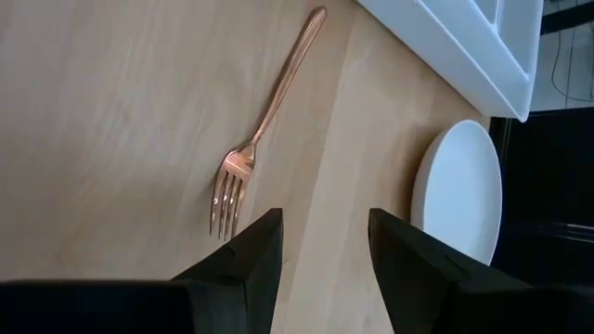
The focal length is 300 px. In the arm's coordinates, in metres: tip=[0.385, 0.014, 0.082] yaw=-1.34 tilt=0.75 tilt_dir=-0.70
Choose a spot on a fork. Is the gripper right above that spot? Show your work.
Fork: pixel (238, 162)
Going straight down, the gripper lands at: (226, 206)
Offset right in the image ~ 0.006 m
Offset up in the image ~ 0.026 m
Image right, in the arm's axes = (cos(yaw), sin(yaw)) = (cos(-1.34), sin(-1.34)) = (0.229, -0.973)
Image up, in the arm's axes = (-sin(yaw), cos(yaw)) = (0.973, 0.229)
Move = offset right * image right + offset up * image up = 0.006 * (0.229, -0.973) + 0.026 * (0.973, 0.229) = (0.027, 0.000) m
New position = tip + move = (0.385, 0.014) + (0.027, 0.000) = (0.412, 0.014) m
Distance to move = sqrt(0.027**2 + 0.000**2) = 0.027 m
Lined up (within 0.02 m)? 0.027 >= 0.02, so no
